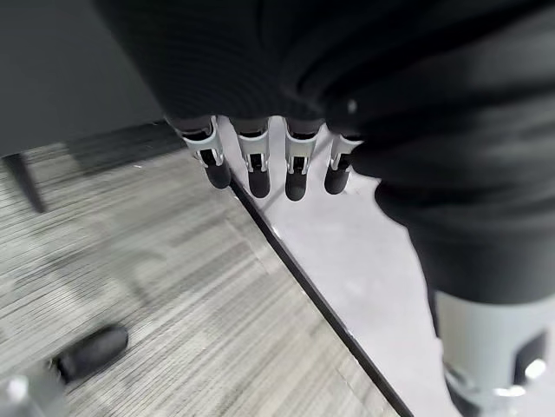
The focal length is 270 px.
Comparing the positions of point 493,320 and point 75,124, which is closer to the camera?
point 493,320

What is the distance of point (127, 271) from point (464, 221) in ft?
2.268

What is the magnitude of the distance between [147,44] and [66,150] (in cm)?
77.6

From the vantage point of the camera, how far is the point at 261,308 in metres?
0.738

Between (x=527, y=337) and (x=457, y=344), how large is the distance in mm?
19

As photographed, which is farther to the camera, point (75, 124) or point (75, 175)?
point (75, 175)

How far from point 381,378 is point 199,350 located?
495 millimetres

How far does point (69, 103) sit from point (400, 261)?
0.594m

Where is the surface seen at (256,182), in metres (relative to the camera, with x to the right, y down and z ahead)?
(-0.018, -0.027, 0.179)

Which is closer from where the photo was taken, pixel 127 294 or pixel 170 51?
pixel 170 51

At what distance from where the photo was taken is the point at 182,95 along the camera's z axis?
8.3cm

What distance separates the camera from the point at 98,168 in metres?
0.677

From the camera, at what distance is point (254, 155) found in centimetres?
15.6

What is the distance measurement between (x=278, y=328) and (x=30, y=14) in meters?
0.720

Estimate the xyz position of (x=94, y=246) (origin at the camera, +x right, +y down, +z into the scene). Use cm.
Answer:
(-42.0, 4.8, 60.9)

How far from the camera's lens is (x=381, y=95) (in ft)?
0.184

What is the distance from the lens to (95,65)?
0.320m

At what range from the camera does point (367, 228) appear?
57.9cm

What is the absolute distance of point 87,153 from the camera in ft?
2.226

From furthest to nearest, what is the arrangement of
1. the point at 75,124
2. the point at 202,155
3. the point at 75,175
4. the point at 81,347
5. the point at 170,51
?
the point at 75,175 → the point at 81,347 → the point at 75,124 → the point at 202,155 → the point at 170,51

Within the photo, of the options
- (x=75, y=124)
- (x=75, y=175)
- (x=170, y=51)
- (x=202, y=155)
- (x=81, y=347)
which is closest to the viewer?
(x=170, y=51)

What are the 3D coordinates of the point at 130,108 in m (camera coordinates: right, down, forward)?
(-0.231, -0.176, 0.413)

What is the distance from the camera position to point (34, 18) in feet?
0.786
